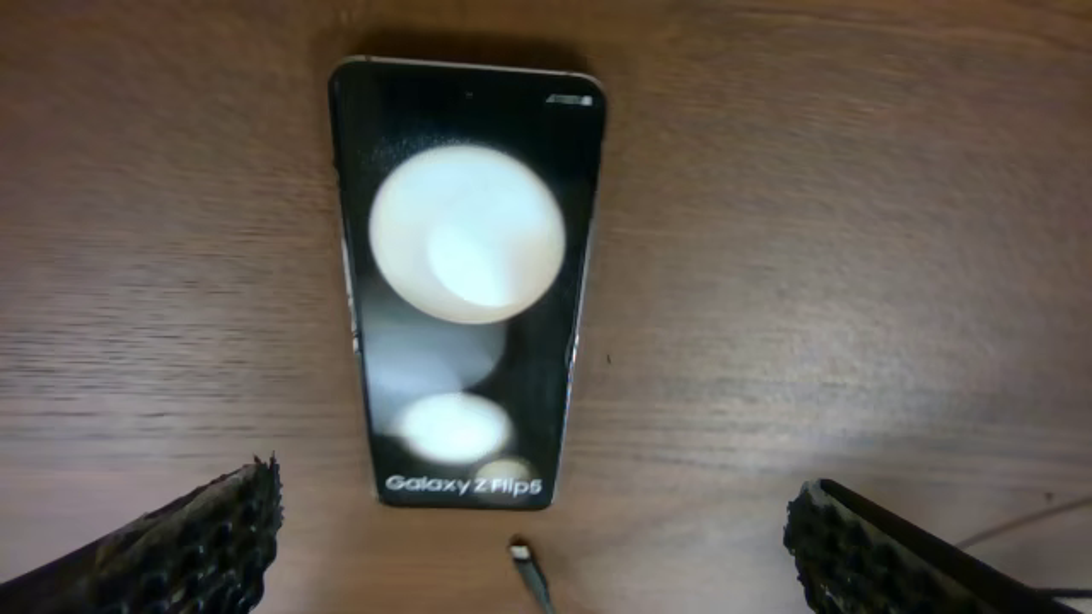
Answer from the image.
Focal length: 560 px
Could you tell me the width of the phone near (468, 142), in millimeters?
72 mm.
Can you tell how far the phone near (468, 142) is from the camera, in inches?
5.7 in.
